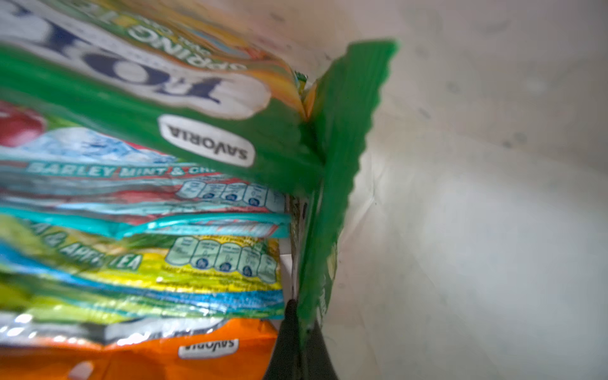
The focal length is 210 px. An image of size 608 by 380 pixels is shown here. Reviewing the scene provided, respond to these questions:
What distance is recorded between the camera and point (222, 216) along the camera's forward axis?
0.293 feet

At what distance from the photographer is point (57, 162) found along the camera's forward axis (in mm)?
73

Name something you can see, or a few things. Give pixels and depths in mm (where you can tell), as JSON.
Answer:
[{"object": "green packet", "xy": [203, 108], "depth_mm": 64}, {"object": "paper bag", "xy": [477, 230]}]

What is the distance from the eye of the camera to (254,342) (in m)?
0.093

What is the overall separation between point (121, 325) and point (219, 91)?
90 millimetres

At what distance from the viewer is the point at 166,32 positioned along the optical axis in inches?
3.13

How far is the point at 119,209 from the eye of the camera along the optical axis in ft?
0.263

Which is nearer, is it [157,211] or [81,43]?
[81,43]

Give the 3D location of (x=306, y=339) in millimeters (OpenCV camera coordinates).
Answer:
(2, 46, 69)

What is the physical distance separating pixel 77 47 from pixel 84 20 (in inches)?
0.46

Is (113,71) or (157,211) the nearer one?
(113,71)

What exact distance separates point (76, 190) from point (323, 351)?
99 mm

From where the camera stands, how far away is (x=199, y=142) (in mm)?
63

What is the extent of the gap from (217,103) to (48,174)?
0.064 m

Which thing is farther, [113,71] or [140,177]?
[140,177]

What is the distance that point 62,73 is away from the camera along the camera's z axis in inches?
2.22

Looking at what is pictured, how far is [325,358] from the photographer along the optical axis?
6.2 cm

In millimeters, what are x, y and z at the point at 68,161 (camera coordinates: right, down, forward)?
(-81, -9, 74)
